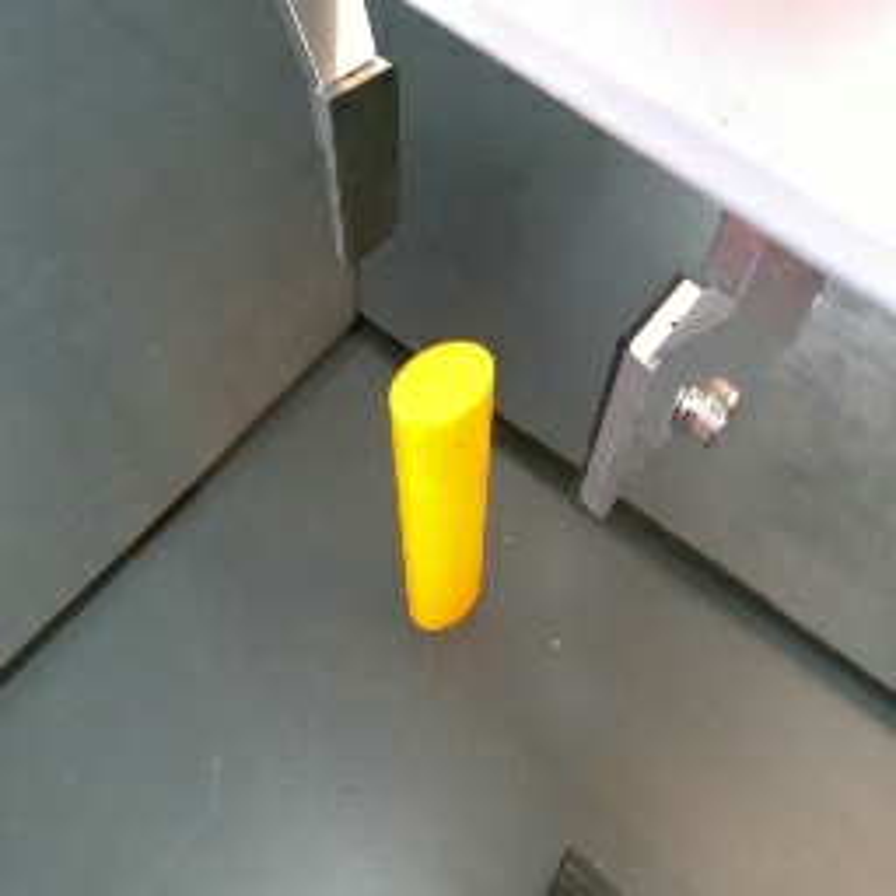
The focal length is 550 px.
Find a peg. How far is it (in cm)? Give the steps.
Position in the image: (442, 488)
Endpoints: (442, 344), (442, 628)
Apparent span = 628 - 344 = 284 px
Actual span ≈ 10.0 cm
Depth = focal length × actual span / apparent span = 550 × 10.0 / 284 = 19.4 cm
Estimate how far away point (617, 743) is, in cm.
21.2
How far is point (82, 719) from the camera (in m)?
0.22
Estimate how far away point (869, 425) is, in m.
0.21
